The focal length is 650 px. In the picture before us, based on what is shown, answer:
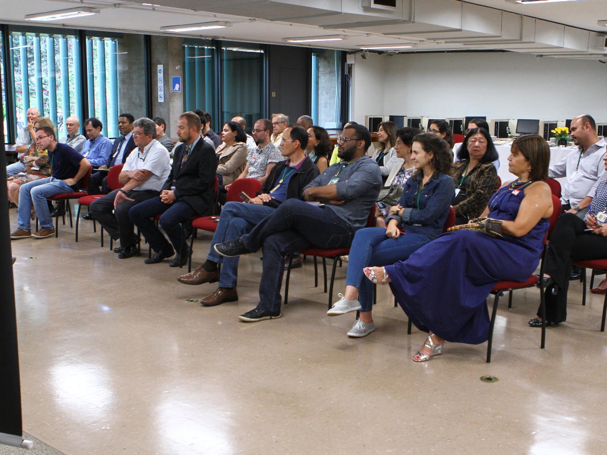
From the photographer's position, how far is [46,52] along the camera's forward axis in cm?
1144

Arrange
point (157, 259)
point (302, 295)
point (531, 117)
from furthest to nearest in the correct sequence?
point (531, 117), point (157, 259), point (302, 295)

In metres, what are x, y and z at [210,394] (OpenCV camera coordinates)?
(-0.44, 0.80, 3.13)

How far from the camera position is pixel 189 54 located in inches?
529

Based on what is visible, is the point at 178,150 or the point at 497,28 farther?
the point at 497,28

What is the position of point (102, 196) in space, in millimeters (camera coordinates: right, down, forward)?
(-1877, -287, 6146)

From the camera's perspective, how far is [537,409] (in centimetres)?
297

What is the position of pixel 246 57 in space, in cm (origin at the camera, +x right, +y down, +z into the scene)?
(-124, -376, 1441)

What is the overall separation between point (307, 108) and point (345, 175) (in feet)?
38.1

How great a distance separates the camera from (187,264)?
5.76 meters

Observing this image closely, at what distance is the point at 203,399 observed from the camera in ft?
10.1

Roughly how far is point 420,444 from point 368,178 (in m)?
2.05

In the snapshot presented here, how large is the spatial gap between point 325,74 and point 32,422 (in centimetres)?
1414

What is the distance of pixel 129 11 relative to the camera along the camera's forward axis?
9.32m

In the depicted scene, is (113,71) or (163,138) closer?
(163,138)

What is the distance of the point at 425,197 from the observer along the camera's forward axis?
155 inches

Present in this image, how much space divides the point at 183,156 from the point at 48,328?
204 centimetres

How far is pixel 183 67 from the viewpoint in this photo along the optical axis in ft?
43.7

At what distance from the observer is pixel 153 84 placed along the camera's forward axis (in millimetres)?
12788

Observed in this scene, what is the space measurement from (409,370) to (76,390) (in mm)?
1680

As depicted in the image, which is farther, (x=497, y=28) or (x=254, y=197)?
(x=497, y=28)

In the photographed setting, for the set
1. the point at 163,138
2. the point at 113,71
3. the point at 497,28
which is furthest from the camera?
the point at 113,71

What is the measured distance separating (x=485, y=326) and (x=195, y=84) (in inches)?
436
